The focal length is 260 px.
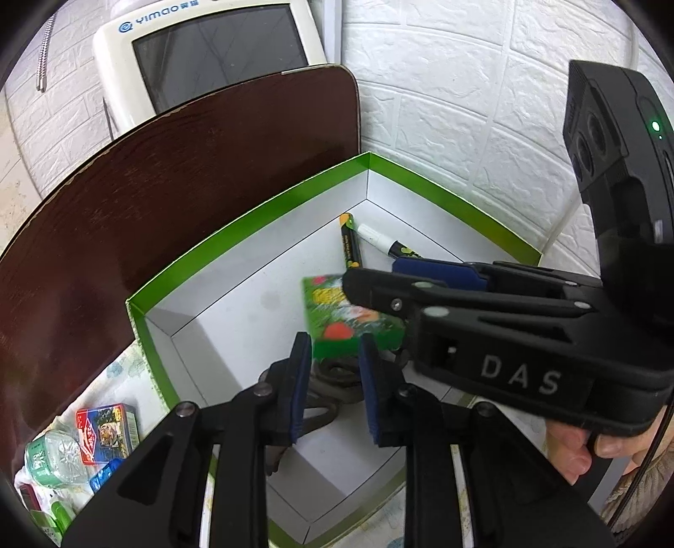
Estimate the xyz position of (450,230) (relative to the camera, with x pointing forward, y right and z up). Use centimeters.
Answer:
(24.4, 11.5, 4.6)

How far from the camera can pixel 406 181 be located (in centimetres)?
24.8

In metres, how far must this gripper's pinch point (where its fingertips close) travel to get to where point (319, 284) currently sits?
0.059

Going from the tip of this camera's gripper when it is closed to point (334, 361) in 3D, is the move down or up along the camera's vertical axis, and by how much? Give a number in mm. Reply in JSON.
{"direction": "down", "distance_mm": 21}

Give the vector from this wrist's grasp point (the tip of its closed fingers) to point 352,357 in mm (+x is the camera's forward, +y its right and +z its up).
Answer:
(32, 9, -19)

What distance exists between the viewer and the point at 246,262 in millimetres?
229

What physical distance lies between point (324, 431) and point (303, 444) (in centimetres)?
1.9

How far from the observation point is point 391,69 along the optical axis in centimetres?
20.1

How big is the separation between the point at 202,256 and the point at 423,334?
0.602 ft

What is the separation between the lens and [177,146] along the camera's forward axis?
0.443ft

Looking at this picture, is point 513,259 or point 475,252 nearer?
point 513,259

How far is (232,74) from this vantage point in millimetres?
357

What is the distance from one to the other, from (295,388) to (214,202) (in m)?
0.166

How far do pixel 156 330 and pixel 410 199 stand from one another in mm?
277

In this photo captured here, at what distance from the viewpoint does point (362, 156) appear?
0.836ft

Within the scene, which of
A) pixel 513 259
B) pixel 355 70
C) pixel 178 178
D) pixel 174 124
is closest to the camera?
pixel 174 124

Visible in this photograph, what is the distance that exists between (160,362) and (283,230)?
0.527 ft

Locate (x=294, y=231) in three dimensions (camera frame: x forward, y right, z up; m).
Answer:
(0.254, -0.044, 0.044)

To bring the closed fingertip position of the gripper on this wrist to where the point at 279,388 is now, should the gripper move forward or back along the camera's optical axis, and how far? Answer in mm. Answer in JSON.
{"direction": "back", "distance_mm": 51}

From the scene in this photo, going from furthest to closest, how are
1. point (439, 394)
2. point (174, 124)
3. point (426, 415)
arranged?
point (439, 394), point (174, 124), point (426, 415)

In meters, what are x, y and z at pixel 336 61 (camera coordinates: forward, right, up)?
(0.215, -0.002, 0.240)

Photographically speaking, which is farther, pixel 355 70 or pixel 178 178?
pixel 355 70

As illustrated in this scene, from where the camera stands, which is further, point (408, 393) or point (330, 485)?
point (330, 485)

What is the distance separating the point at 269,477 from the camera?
0.459 ft

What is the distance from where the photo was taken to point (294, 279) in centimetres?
24.3

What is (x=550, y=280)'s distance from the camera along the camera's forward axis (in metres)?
0.093

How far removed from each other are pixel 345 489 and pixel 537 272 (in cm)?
18.5
